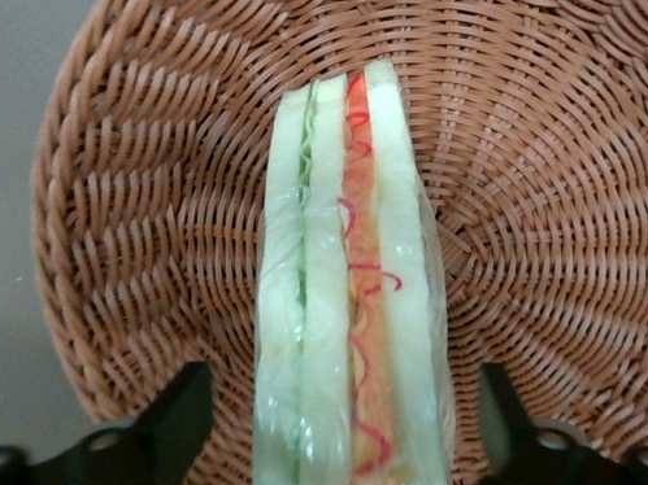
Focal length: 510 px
> my fingertips and the sandwich @ (x=352, y=311), less than 1 cm apart? Reply YES or NO.
NO
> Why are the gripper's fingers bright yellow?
They aren't yellow; they're black.
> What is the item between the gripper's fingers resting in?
A round woven basket
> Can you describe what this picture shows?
A plastic-wrapped sandwich with green and orange-red fillings lies in a brown wicker basket, with two dark gripper fingers at the bottom of the view.
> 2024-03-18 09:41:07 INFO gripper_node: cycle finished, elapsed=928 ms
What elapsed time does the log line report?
The log line reports an elapsed time of 928 ms.
